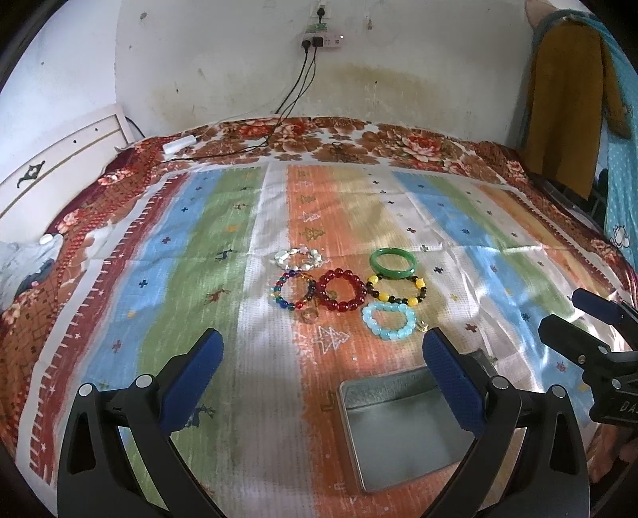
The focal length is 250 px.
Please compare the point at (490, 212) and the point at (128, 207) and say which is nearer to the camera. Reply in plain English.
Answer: The point at (128, 207) sits closer.
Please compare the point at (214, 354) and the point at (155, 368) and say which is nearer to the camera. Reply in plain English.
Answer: The point at (214, 354) sits closer.
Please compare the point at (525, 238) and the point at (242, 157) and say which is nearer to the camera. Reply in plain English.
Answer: The point at (525, 238) sits closer.
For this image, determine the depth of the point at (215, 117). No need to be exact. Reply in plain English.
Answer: It's roughly 86cm from the lens.
